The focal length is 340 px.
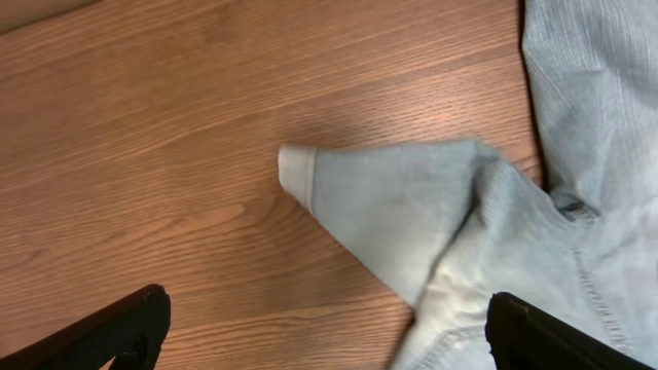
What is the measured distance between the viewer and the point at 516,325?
0.081m

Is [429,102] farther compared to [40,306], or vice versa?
[40,306]

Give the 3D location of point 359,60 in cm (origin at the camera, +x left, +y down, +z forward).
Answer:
(-2.9, -12.7, 33.6)

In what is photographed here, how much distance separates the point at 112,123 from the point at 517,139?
43.1cm

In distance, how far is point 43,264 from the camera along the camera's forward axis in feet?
1.294

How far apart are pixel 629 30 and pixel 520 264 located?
237 mm

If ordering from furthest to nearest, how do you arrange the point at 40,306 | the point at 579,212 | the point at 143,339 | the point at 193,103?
1. the point at 40,306
2. the point at 193,103
3. the point at 579,212
4. the point at 143,339

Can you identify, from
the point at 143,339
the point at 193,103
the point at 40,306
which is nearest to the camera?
the point at 143,339

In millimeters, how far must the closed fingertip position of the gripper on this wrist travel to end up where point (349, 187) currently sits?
251

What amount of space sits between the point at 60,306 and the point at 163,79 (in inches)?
11.71

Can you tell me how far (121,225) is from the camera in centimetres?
37.9

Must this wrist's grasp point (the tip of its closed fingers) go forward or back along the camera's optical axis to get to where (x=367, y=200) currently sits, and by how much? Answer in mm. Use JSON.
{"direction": "forward", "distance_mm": 246}

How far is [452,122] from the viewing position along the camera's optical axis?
0.327 metres

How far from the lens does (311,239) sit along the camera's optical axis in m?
0.351

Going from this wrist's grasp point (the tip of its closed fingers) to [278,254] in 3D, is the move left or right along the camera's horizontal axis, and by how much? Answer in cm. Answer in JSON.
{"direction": "left", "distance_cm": 5.5}

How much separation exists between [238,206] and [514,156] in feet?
0.933

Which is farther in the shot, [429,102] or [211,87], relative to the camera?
[211,87]

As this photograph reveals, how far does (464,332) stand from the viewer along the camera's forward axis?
1.099 ft

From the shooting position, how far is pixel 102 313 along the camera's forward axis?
0.239 feet

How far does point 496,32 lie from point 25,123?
20.79 inches

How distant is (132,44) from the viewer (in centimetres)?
36.6

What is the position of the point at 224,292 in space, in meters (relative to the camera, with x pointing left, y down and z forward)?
(0.116, 0.117, 0.366)

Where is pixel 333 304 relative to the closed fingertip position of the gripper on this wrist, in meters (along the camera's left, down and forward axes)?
(-0.005, 0.091, 0.256)

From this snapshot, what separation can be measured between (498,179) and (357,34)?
0.200 meters

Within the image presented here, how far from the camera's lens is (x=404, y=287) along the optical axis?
13.40 inches

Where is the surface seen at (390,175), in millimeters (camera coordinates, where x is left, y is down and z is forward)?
(-60, -11, 337)
